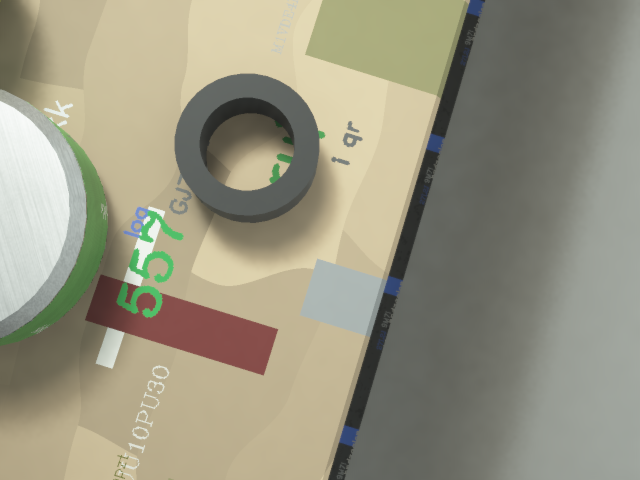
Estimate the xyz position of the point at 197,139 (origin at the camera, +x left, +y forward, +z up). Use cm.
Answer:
(4.1, 24.4, 3.4)

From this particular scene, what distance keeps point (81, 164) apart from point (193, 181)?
0.04 m

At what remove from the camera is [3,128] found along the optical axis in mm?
226

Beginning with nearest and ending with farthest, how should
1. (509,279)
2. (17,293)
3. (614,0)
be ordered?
1. (17,293)
2. (614,0)
3. (509,279)

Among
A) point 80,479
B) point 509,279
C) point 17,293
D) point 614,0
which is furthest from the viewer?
point 509,279

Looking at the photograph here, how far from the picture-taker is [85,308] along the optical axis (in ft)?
0.84

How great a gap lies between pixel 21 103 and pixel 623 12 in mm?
402

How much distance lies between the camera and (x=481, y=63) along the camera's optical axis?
3.409 ft

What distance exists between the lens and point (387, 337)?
1.13 metres

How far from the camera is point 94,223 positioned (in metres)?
0.24

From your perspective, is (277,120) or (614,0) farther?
(614,0)

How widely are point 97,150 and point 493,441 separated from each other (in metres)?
0.33

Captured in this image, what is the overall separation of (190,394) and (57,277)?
0.06 m

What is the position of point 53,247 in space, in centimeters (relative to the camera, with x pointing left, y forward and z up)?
(8.2, 22.2, -0.2)

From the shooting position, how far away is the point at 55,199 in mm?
224

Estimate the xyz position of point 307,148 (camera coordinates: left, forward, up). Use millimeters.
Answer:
(4, 245, 31)

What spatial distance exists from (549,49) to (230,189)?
50.0 centimetres

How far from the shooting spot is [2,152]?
0.23 m

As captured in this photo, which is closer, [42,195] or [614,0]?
[42,195]

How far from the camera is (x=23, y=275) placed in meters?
0.22

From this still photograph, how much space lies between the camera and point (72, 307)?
251 millimetres

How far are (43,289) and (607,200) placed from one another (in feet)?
1.02
